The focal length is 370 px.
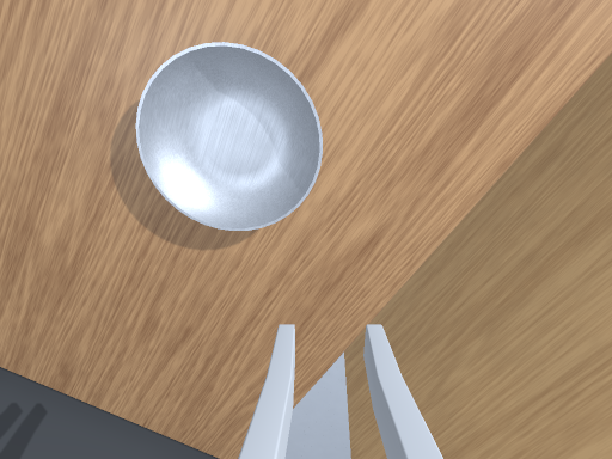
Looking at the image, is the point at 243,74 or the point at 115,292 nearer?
the point at 243,74

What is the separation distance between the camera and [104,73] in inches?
14.82

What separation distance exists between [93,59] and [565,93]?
1.535 ft

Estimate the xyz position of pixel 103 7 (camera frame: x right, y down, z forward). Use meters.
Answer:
(-0.191, -0.209, 0.351)

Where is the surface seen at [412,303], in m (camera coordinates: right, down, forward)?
(0.257, 0.176, 0.894)

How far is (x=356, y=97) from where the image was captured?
37.6cm

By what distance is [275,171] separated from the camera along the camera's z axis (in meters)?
0.407

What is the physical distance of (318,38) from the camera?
0.355 meters

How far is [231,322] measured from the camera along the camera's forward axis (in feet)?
1.659

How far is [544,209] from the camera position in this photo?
26.45 inches

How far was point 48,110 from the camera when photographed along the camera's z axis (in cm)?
39.5

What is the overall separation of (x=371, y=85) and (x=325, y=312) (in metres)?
0.283

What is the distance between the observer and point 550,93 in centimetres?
36.6

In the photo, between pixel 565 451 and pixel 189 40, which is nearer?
pixel 189 40

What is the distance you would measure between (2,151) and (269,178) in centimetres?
30.0

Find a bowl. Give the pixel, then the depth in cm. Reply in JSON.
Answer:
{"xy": [228, 136], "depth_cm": 39.4}

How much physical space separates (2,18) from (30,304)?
0.349 metres

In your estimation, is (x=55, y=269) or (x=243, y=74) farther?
(x=55, y=269)
